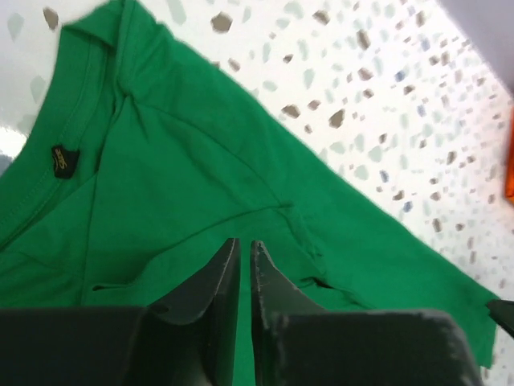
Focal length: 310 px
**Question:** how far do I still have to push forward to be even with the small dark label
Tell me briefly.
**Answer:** Close to 0.054 metres.

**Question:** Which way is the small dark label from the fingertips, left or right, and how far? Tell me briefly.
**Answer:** 0.104 metres to the left, roughly.

